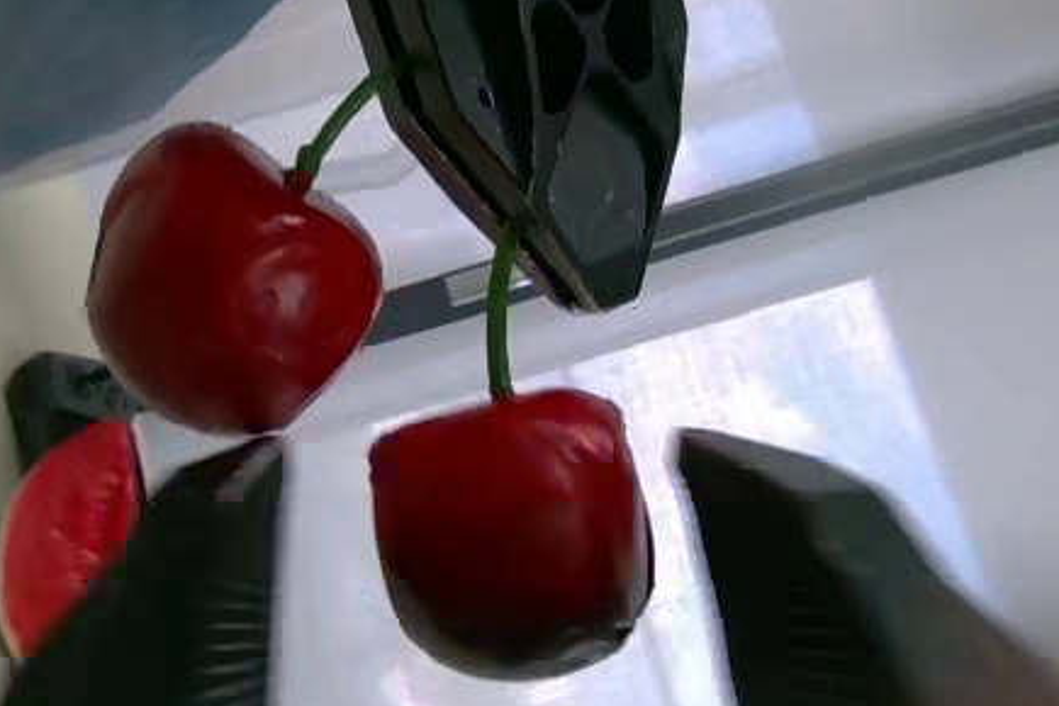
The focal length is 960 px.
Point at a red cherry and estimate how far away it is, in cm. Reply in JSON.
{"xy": [234, 293], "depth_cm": 9.8}
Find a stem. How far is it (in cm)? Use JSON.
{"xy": [510, 244], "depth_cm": 10.3}
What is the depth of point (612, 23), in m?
0.092
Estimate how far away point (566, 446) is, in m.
0.095
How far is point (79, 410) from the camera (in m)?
0.479
